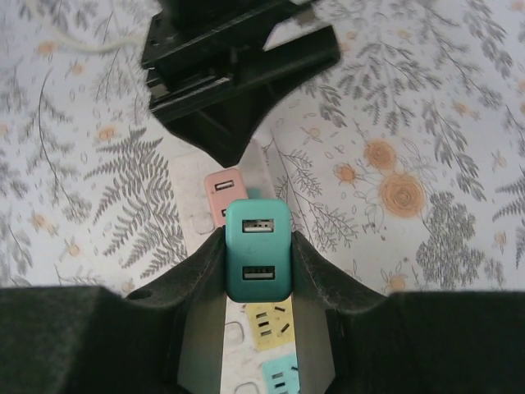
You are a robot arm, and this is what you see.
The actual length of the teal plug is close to 39 millimetres.
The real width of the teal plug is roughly 25 millimetres.
